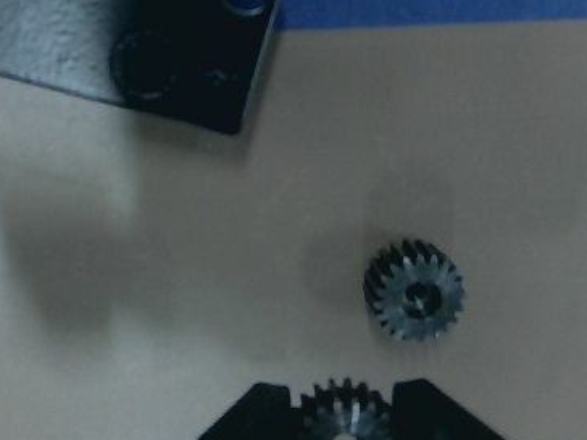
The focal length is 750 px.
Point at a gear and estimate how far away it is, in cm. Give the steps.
Location: (413, 284)
Edges: (414, 240), (414, 339)
Span in pixels = 339 - 240 = 99 px
Actual span ≈ 2.3 cm
Distance from the camera = focal length * actual span / span in pixels = 750 * 2.3 / 99 = 17.4 cm
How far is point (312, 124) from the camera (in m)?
0.17
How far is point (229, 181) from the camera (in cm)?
16.8
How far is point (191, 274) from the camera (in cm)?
17.2
